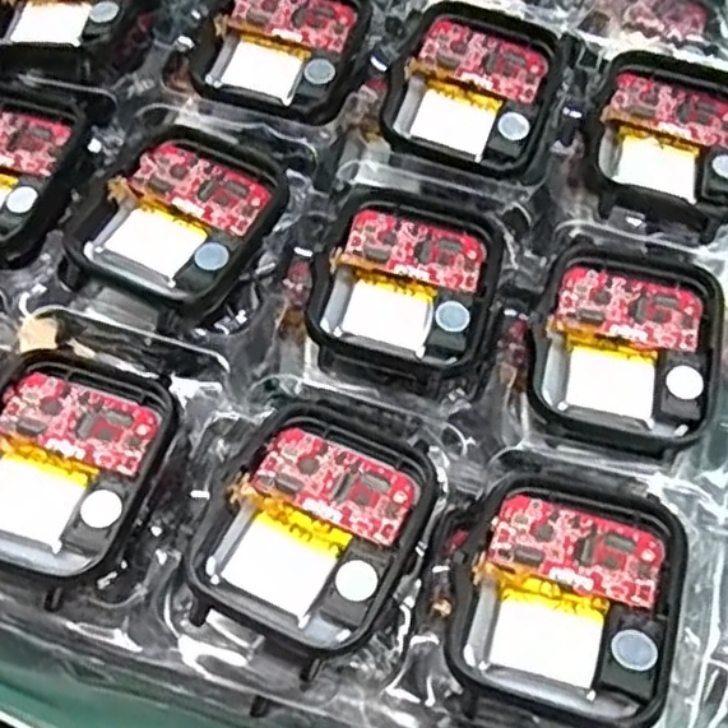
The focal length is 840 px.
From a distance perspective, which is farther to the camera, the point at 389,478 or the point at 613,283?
the point at 613,283

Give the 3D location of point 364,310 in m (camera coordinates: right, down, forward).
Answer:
(0.000, -0.012, 0.181)

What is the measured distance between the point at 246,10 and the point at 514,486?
137mm

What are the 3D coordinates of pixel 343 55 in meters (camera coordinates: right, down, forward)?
(-0.005, -0.076, 0.208)

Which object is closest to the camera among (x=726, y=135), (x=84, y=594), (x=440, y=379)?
(x=84, y=594)

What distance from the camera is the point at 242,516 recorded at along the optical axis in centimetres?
16.0

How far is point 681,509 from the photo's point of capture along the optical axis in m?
0.168

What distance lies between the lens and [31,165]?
0.649ft

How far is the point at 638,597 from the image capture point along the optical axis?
150mm

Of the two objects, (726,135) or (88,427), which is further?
(726,135)

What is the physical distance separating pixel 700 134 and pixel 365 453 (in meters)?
0.110

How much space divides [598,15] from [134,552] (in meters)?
0.177

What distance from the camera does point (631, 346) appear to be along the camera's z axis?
18.0 centimetres

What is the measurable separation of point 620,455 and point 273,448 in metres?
0.070

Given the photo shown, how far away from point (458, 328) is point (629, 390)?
3.8 cm

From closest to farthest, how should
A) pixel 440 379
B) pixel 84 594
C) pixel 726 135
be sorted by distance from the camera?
pixel 84 594
pixel 440 379
pixel 726 135

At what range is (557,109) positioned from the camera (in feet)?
0.656

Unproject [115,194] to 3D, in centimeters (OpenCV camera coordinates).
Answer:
(-5.5, -3.8, 18.6)

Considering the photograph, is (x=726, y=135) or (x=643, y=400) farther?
(x=726, y=135)

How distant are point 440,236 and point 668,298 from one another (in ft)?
0.170

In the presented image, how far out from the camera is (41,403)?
0.551 feet

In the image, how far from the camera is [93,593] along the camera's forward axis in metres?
0.151

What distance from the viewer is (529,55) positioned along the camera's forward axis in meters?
0.208
